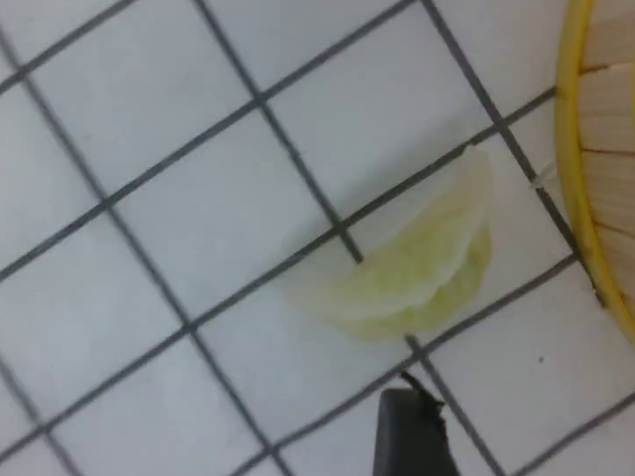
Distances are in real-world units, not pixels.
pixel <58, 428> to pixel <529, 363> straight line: 133 mm
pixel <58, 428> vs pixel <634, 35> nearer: pixel <634, 35>
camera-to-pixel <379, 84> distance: 218 mm
